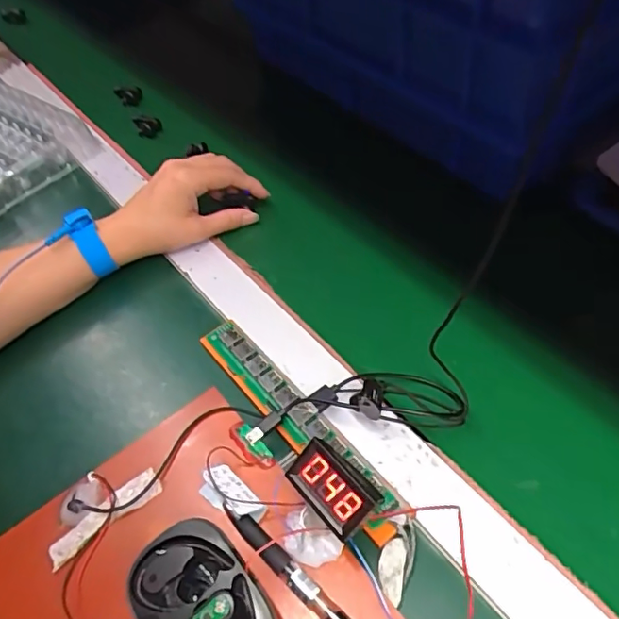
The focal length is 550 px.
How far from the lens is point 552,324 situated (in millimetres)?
446

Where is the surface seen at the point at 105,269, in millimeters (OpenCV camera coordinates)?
(-174, -34, 467)

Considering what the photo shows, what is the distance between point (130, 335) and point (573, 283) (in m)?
0.359

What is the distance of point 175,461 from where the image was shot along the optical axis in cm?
35.9

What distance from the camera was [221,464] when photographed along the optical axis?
0.349 metres

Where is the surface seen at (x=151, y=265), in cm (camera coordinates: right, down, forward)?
(-14.0, -3.9, 48.8)

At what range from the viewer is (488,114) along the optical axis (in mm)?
435

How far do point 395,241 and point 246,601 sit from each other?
315 millimetres

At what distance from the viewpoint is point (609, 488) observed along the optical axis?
334mm

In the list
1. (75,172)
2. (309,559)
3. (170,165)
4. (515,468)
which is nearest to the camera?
(309,559)

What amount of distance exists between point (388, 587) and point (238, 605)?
3.35 inches

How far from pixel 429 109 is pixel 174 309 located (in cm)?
27.9

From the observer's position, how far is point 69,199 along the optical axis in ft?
1.904

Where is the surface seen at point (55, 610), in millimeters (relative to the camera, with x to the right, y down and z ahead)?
(-144, 170, 310)

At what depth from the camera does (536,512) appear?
33.4 cm

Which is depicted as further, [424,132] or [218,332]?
[424,132]

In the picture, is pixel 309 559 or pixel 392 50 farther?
pixel 392 50

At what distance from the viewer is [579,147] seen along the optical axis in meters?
0.496

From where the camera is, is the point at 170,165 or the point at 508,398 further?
the point at 170,165

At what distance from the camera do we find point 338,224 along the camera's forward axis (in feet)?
1.698

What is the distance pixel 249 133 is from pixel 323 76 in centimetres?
10.4

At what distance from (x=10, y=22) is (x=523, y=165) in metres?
0.745

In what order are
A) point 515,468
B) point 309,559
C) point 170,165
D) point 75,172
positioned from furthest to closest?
point 75,172 → point 170,165 → point 515,468 → point 309,559
